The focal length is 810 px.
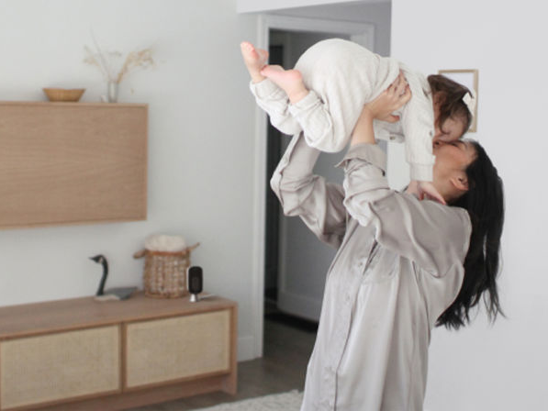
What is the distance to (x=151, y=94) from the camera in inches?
191

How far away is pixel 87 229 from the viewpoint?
469 centimetres

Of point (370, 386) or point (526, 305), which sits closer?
point (370, 386)

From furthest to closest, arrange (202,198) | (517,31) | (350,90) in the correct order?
1. (202,198)
2. (517,31)
3. (350,90)

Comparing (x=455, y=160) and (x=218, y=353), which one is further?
(x=218, y=353)

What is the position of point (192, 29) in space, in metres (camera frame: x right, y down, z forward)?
(-0.50, -1.07, 4.98)

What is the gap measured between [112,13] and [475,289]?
10.6 feet

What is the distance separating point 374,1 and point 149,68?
1.38 m

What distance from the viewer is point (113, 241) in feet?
15.7

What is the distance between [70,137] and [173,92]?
84cm

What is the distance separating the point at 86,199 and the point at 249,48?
9.17ft

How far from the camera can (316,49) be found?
1888 millimetres

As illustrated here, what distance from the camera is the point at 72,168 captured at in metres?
4.36

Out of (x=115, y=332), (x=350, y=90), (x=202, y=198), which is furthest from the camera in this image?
(x=202, y=198)

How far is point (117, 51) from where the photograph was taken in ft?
15.4

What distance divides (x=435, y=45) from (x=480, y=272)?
206 cm

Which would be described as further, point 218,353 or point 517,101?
point 218,353

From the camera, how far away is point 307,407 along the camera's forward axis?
6.90 feet

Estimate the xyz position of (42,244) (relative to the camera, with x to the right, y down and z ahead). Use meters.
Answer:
(-1.28, 0.22, 4.56)

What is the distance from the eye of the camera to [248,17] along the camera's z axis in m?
5.19

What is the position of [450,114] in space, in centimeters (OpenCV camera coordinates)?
(45, -23, 206)

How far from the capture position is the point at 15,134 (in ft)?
13.7

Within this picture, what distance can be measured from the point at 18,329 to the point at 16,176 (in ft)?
2.55
